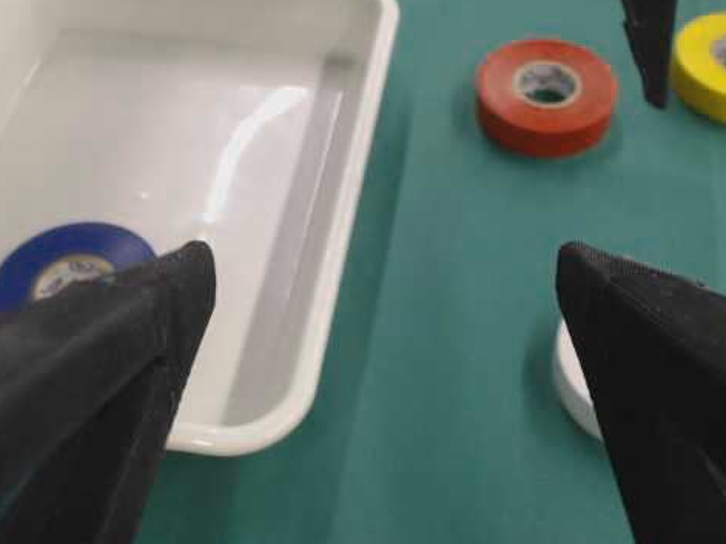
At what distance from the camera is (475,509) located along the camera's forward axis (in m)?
0.391

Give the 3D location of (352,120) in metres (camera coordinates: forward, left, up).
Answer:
(0.482, 0.005, 0.075)

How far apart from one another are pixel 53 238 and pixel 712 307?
14.73 inches

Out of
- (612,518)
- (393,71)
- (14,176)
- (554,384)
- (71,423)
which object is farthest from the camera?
(393,71)

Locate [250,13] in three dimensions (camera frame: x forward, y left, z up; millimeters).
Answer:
(551, 64, 147)

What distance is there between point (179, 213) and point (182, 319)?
13.53 inches

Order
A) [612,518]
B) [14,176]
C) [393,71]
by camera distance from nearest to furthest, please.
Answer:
1. [612,518]
2. [14,176]
3. [393,71]

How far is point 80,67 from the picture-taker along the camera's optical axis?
55.3 cm

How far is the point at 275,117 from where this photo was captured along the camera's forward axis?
528 mm

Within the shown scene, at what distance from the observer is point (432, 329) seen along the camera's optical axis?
17.46 inches

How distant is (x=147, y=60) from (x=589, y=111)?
249mm

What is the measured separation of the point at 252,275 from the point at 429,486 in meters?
0.133

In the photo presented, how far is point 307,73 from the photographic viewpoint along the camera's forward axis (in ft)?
1.804

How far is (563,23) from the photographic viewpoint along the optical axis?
1.893 feet

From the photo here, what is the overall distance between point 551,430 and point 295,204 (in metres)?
0.169

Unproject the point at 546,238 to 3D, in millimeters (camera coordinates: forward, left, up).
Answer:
(476, -89, 16)

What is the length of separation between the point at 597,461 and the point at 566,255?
0.863 ft

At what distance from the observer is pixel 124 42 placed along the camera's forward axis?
56.6 cm

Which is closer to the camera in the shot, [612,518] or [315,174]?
[612,518]

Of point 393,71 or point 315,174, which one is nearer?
point 315,174

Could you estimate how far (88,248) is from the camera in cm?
44.4

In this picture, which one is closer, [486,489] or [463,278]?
[486,489]

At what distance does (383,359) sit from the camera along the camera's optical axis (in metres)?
0.434
